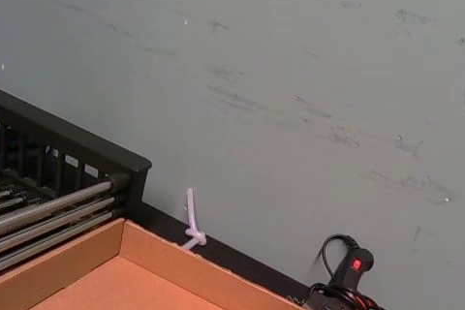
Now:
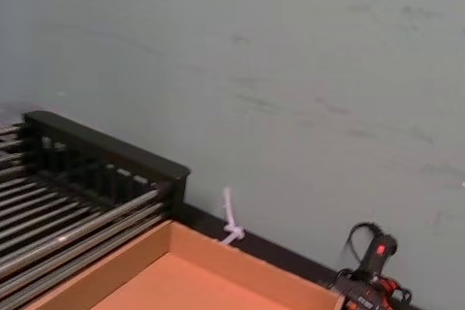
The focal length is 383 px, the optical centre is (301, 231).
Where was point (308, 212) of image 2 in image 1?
[279, 220]
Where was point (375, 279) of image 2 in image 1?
[350, 296]
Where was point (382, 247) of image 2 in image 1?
[358, 262]
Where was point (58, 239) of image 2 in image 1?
out of view
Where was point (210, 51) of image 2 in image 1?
[183, 36]
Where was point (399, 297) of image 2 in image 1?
out of view
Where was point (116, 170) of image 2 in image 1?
[63, 157]
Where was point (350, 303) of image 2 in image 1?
out of view
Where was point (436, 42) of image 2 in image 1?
[429, 50]
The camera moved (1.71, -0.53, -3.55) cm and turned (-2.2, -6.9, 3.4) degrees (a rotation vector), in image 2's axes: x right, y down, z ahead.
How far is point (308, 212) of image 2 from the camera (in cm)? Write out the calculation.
Same point in image 1: (279, 220)
Lens distortion: small
Corrected for the turn = (279, 220) rotated by (2.2, 6.9, -3.4) degrees = (324, 205)
Disparity in x = 324 − 308 = 16 px
Pixels from centre = 324 − 301 = 23 px
Depth = (focal length × move right − pixels from centre × move ahead) / disparity = (383 × 1.71 − 23 × (-3.55)) / 16 = (654.93 − (-81.65)) / 16 = 736.58 / 16 = 46.0 cm
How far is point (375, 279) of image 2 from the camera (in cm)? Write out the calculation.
Same point in image 1: (350, 296)
Lens distortion: small
Corrected for the turn = (350, 296) rotated by (2.2, 6.9, -3.4) degrees = (401, 278)
Disparity in x = 401 − 375 = 26 px
Pixels from centre = 401 − 301 = 100 px
Depth = (focal length × move right − pixels from centre × move ahead) / disparity = (383 × 1.71 − 100 × (-3.55)) / 26 = (654.93 − (-355)) / 26 = 1009.93 / 26 = 38.8 cm
